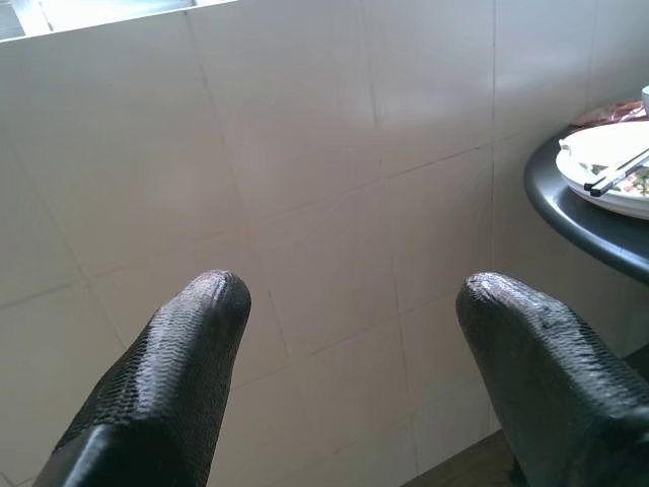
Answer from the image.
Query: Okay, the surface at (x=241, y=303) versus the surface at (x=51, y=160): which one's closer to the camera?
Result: surface at (x=241, y=303)
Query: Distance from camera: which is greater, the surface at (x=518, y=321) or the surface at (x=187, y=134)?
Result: surface at (x=187, y=134)
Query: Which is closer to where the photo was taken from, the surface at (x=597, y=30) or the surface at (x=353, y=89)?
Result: surface at (x=353, y=89)
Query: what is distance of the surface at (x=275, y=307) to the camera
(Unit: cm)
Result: 52.9
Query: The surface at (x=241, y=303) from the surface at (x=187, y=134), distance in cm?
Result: 35.7
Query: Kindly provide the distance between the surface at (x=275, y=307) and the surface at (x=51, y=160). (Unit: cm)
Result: 28.9
